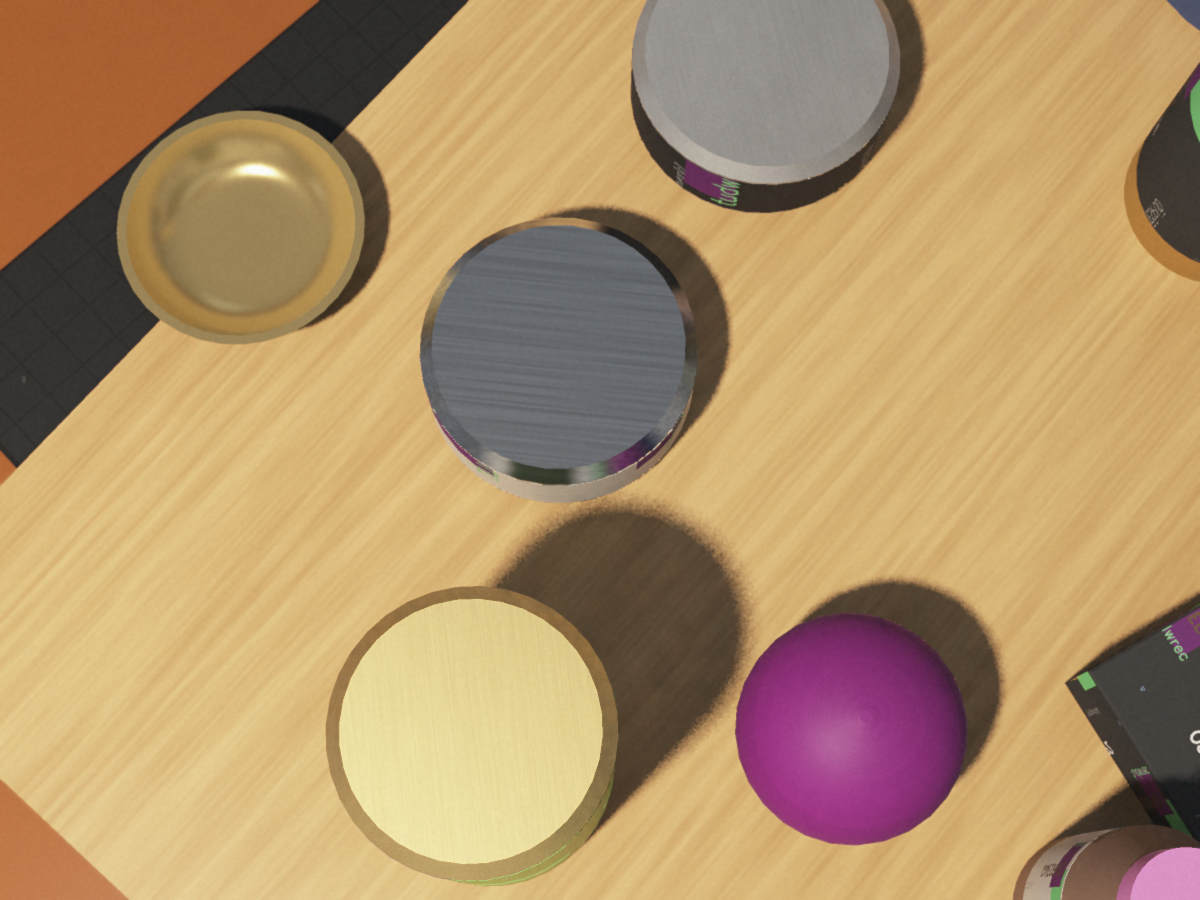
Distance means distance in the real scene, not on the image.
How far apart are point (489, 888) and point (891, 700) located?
14.0 cm

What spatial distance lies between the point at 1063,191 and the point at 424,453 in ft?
0.74

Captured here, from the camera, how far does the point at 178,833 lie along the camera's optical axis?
1.920ft

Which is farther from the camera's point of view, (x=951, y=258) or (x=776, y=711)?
(x=951, y=258)

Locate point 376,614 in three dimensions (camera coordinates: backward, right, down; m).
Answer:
(-0.601, -0.070, 0.051)

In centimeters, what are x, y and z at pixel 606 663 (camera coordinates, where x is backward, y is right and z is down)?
(-59.8, 0.2, 6.6)

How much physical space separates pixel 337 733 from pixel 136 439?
0.17 metres

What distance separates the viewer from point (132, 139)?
4.578 ft

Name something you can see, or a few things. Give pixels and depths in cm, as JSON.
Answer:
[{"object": "bowl", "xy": [240, 227], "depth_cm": 62.6}]

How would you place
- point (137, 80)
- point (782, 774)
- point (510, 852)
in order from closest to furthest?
point (510, 852) < point (782, 774) < point (137, 80)

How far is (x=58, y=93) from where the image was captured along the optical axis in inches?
55.25

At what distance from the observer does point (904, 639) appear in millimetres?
546

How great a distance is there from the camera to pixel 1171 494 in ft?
2.00

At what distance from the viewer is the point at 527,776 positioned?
0.48 meters

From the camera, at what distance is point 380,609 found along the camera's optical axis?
601 millimetres

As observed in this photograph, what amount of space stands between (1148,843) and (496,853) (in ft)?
0.56

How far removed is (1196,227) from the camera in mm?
593

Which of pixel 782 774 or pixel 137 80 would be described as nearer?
pixel 782 774
